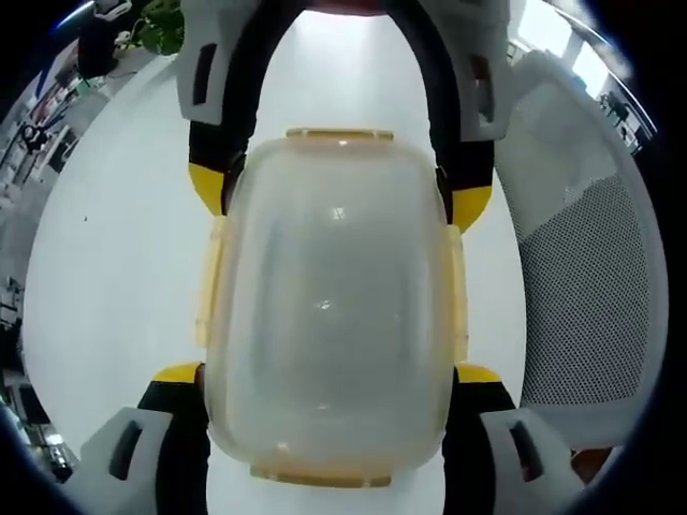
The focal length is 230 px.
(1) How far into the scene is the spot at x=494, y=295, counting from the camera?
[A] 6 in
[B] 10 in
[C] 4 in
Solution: A
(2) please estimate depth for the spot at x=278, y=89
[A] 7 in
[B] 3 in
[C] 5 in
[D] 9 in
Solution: D
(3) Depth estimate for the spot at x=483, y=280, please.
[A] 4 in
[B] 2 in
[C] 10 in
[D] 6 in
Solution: D
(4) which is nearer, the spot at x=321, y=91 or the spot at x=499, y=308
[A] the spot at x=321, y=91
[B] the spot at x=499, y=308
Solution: B
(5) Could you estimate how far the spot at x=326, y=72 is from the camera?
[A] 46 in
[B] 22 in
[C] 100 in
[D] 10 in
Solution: D
